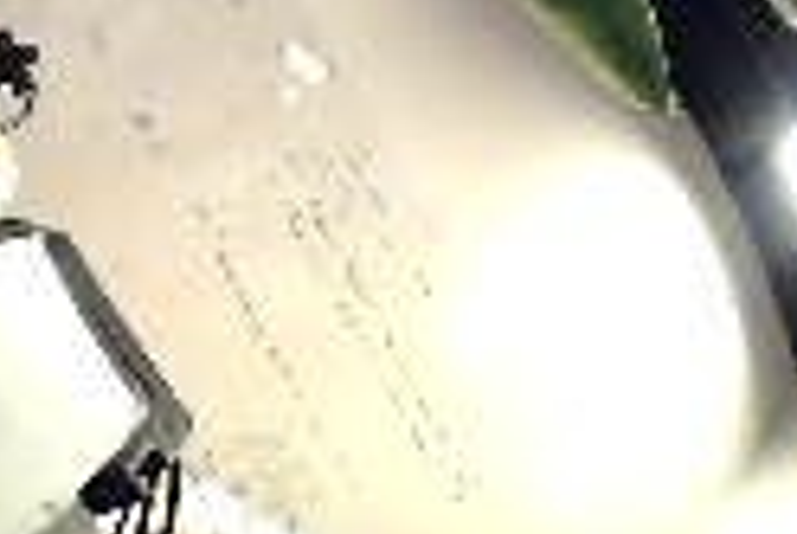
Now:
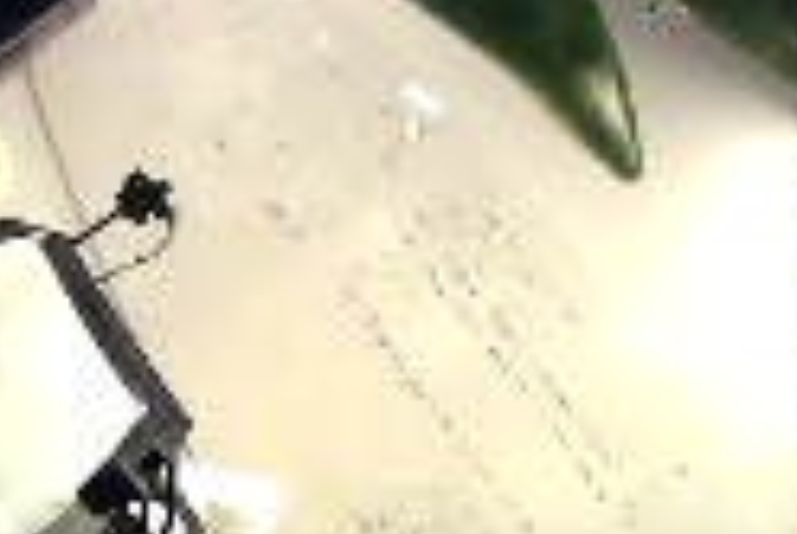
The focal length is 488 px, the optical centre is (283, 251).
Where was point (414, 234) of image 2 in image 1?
[273, 175]
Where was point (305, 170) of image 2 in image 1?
[171, 97]
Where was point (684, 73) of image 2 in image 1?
[562, 89]
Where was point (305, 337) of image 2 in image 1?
[147, 265]
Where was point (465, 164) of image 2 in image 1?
[341, 120]
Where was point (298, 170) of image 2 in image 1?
[165, 96]
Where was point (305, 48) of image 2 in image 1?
out of view
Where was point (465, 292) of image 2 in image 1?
[319, 239]
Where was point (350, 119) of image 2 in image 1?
[233, 52]
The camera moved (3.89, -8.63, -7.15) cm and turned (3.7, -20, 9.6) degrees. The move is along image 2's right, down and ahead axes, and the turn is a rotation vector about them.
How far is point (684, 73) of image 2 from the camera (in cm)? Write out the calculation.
Match in image 1: (562, 89)
Lens distortion: too large to triangulate
Estimated depth: about 104.2 cm
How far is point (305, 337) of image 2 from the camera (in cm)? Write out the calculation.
Match in image 1: (147, 265)
Lens distortion: small
Corrected for the turn = (147, 265) rotated by (-3.7, 20, -9.6) degrees = (327, 304)
Parallax in y = 304 - 337 = -33 px
Pixels from centre = 304 - 251 = 53 px
Depth = (focal length * move down - pixels from centre * move ahead) / parallax = (488 * (-8.63) - 53 * (-7.15)) / (-33) = (-4211.44 - (-378.95)) / (-33) = -3832.49 / (-33) = 116.1 cm
